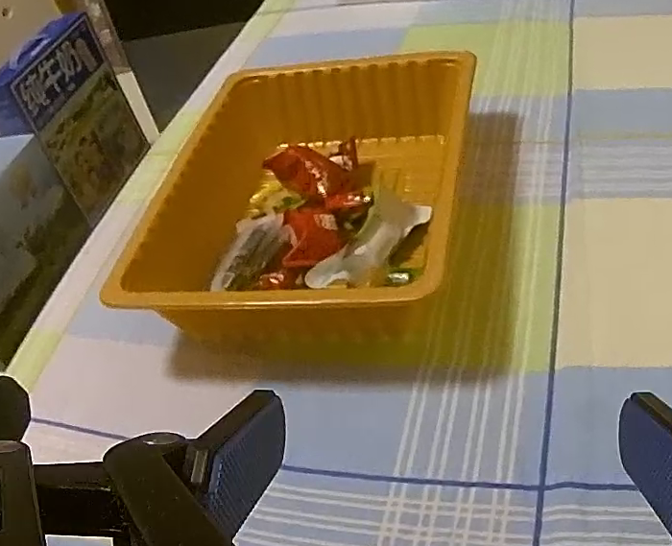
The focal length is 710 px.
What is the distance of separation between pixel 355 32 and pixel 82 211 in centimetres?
55.3

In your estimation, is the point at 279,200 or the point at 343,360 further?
the point at 279,200

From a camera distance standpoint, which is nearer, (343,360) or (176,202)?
(343,360)

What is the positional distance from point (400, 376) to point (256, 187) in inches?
9.48

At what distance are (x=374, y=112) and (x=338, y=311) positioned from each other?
241 mm

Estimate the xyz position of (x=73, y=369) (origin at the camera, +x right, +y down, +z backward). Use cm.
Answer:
(-18.9, 7.0, -48.7)

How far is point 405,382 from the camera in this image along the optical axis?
16.14 inches

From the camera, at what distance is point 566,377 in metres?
0.380

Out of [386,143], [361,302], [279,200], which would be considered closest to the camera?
[361,302]

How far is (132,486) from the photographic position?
8.5 centimetres

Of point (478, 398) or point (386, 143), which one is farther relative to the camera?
point (386, 143)

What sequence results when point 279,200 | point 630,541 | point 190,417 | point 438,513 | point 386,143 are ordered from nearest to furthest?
point 630,541 → point 438,513 → point 190,417 → point 279,200 → point 386,143

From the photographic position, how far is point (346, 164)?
0.541 m

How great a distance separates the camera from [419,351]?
425 mm

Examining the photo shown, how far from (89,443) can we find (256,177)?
0.865ft

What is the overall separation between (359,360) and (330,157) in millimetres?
182

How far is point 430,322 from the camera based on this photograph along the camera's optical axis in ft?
1.438

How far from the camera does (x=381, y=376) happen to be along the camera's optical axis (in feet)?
1.370

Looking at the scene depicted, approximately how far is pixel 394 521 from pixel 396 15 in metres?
0.587

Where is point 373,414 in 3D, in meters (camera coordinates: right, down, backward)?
(0.020, 0.080, -0.400)

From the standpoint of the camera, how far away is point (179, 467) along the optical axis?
0.097 meters

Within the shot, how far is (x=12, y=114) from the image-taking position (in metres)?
0.963

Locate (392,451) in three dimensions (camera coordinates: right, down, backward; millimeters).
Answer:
(29, 96, -379)
